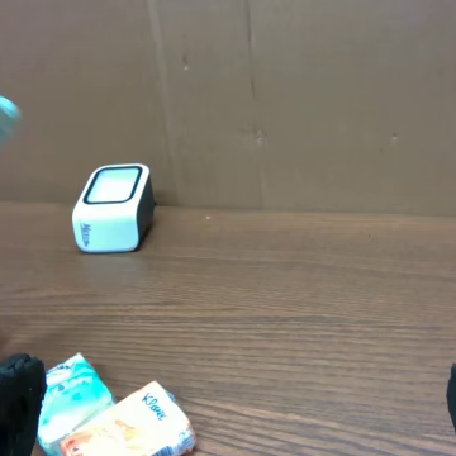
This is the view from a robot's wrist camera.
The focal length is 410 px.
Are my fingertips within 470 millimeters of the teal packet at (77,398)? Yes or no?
yes
